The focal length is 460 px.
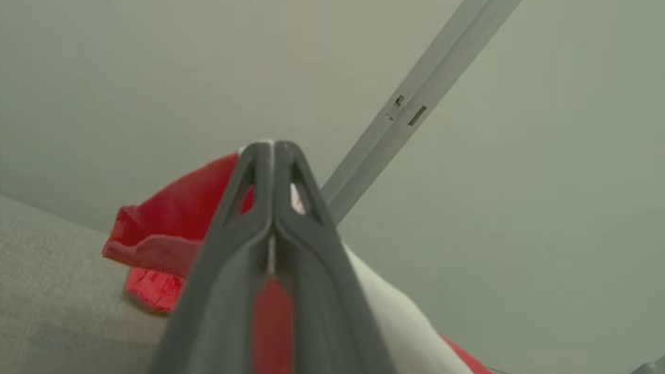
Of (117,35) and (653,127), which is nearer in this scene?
(117,35)

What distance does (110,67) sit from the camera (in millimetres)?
469

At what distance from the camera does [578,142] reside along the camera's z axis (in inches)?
28.40

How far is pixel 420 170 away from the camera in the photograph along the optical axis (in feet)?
2.25

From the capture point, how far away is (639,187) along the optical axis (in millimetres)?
808

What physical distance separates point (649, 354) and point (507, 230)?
61.9cm

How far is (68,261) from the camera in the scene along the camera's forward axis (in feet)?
0.89

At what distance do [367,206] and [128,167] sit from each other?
0.35 m

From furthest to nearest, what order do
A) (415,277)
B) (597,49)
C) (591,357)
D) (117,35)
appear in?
(591,357) > (415,277) > (597,49) > (117,35)

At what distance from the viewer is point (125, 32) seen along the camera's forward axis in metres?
0.45

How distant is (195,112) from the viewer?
52.8 centimetres

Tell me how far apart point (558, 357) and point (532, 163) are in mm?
543

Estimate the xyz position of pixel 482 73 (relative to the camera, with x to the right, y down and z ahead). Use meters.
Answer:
(0.194, -0.150, 0.614)

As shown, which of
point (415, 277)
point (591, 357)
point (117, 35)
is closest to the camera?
point (117, 35)

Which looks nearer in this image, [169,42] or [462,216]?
[169,42]

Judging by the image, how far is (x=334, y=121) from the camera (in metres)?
0.60

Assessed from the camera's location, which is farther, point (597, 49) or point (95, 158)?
point (597, 49)

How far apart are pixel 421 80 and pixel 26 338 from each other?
51.1cm

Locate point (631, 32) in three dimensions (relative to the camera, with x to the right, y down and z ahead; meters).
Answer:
(0.391, -0.205, 0.632)

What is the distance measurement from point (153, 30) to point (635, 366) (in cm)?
125.4

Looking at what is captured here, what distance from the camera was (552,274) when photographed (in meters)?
0.89

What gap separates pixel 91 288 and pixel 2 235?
64 millimetres

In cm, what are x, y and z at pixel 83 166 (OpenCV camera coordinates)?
(-31.0, -2.4, 52.8)
